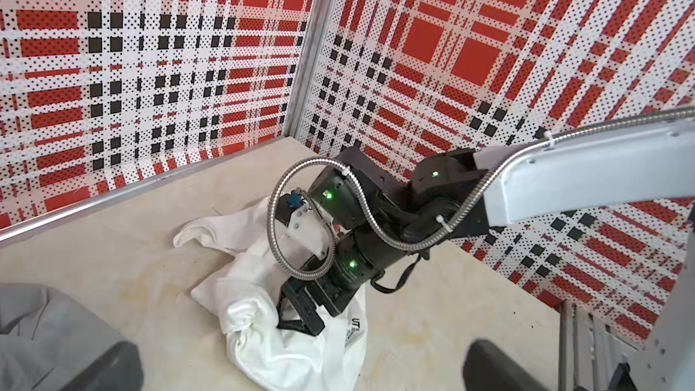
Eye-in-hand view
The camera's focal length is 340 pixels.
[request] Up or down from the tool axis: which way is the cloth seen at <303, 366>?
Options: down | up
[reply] down
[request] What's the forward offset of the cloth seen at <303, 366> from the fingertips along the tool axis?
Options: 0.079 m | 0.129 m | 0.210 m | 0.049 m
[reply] 0.210 m
